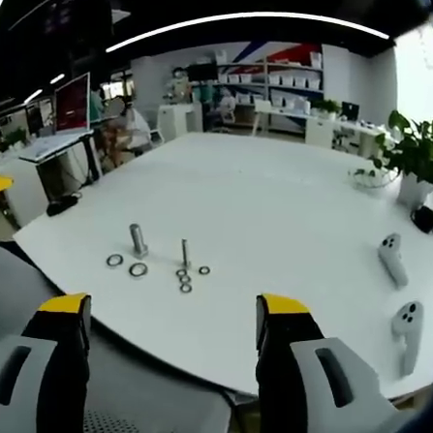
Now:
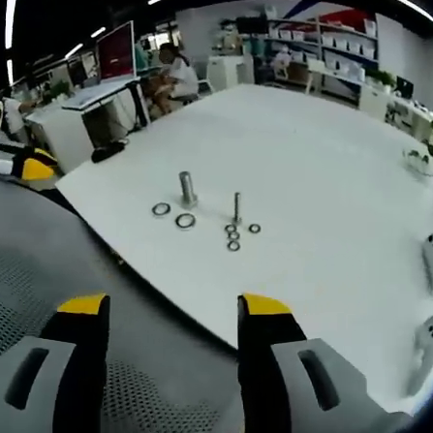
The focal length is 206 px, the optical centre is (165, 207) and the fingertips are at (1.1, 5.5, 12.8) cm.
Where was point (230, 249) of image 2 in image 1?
[182, 291]
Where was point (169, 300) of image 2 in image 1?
[129, 343]
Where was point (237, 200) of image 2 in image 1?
[185, 246]
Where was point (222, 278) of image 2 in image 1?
[177, 319]
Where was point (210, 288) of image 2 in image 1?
[167, 329]
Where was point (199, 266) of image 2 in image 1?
[154, 311]
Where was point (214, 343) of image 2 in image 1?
[176, 376]
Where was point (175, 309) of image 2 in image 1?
[136, 349]
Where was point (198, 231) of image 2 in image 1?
[150, 279]
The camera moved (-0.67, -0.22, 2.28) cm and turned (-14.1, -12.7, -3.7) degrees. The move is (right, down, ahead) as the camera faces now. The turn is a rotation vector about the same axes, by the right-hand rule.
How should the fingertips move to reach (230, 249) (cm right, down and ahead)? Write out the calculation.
In image 1: (182, 291)
Lens distortion: small
Corrected for the turn = (182, 291) rotated by (14.1, 12.7, 3.7) degrees = (223, 241)
Parallax in y = 241 - 249 = -8 px, too small to triangulate
Estimated depth ≈ 29.1 cm
Right of the camera ≈ 9.6 cm
Down from the camera ≈ 6.2 cm
From the fingertips = (right, down, depth) - fingertips = (9.6, 6.2, 29.1) - (1.1, 5.5, 12.8) = (8.5, 0.7, 16.3) cm
If I closed now, would that point be between the fingertips? no
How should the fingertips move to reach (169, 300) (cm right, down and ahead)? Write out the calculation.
In image 1: (129, 343)
Lens distortion: too large to triangulate
Estimated depth ≈ 25.8 cm
Right of the camera ≈ 0.5 cm
Down from the camera ≈ 12.6 cm
From the fingertips = (right, down, depth) - fingertips = (0.5, 12.6, 25.8) - (1.1, 5.5, 12.8) = (-0.6, 7.1, 13.0) cm
If I closed now, would that point be between the fingertips? no
